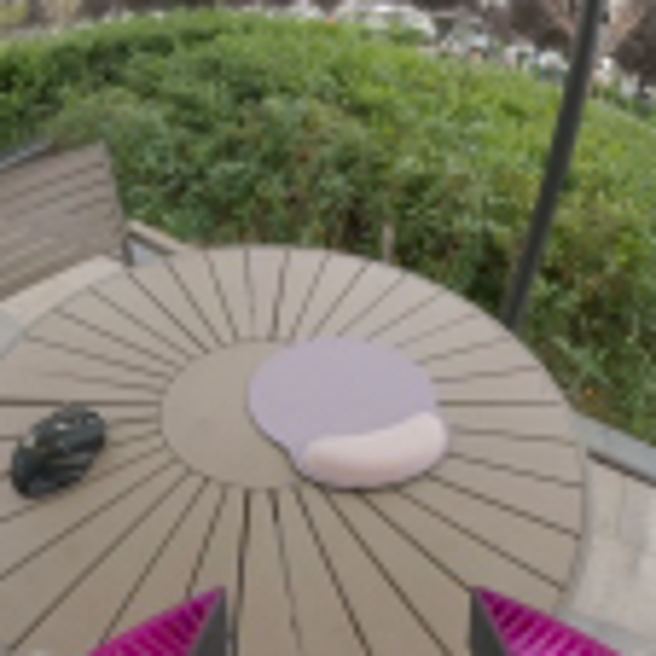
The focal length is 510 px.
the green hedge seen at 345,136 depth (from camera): 208.5 cm
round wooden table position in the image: 432,571
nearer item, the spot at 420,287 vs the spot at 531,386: the spot at 531,386
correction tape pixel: can't see any correction tape
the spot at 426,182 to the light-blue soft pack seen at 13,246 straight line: not found
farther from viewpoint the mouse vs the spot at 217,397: the spot at 217,397
